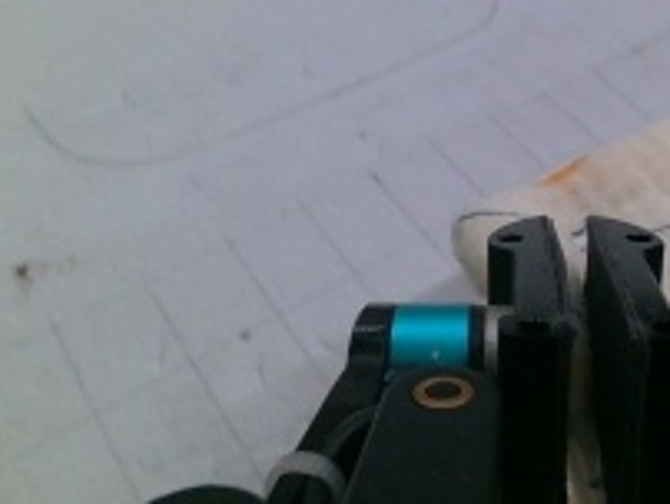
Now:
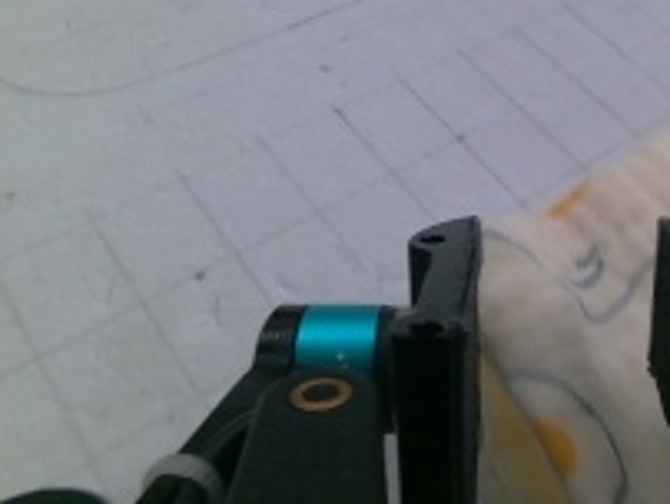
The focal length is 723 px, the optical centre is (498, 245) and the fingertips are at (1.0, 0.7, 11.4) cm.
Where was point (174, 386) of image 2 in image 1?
[221, 442]
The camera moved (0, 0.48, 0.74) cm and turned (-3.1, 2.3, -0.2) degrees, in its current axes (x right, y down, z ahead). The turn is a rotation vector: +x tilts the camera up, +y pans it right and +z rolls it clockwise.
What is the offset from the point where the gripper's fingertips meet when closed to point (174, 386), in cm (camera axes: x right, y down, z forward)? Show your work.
Match in image 1: (221, 442)
Lens distortion: small, but there's too little parallax to triangulate reliably
Depth ≈ 13.1 cm
Right of the camera = (x − centre x) × depth / focal length = (174 − 498) × 13.1 / 723 = -5.9 cm
Down from the camera = (y − centre y) × depth / focal length = (386 − 245) × 13.1 / 723 = 2.6 cm
From the fingertips = (right, down, depth) − fingertips = (-5.9, 2.6, 13.1) − (1.0, 0.7, 11.4) = (-6.9, 1.9, 1.7) cm
Between the fingers? no
